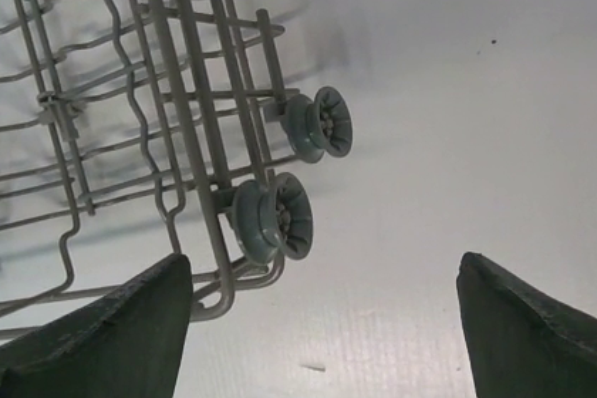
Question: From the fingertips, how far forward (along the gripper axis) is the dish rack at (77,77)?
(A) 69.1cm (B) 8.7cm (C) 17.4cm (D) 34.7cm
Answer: C

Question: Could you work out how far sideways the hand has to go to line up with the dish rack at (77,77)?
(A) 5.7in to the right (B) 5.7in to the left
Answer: B

